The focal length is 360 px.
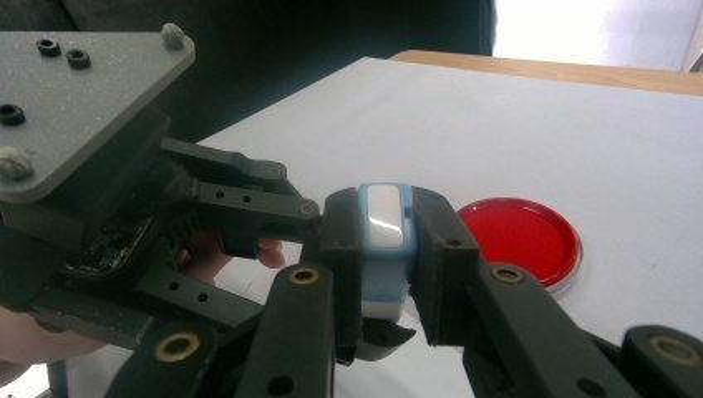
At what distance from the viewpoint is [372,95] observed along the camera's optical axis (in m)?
0.472

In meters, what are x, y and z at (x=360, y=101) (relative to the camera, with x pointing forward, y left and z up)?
(0.464, -0.013, 0.124)

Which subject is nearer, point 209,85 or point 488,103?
point 488,103

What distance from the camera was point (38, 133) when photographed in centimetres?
7.5

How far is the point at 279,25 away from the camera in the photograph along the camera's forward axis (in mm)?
1190

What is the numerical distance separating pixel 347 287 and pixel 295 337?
2.2 centimetres

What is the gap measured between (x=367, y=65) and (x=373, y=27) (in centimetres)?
97.1

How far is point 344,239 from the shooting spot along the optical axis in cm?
7.7

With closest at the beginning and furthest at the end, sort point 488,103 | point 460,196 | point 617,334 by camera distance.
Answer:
point 617,334 → point 460,196 → point 488,103

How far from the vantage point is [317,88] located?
0.532m

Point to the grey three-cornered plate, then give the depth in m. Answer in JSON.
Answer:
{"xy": [70, 92], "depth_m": 0.082}

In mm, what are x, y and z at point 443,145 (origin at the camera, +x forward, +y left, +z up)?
(342, -88, 50)

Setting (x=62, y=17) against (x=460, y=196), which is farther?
(x=62, y=17)

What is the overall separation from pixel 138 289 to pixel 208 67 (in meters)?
1.151

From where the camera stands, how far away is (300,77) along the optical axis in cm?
129.2

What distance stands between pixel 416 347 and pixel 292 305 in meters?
0.151

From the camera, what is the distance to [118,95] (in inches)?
3.38

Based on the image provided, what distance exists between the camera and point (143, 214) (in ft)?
0.389
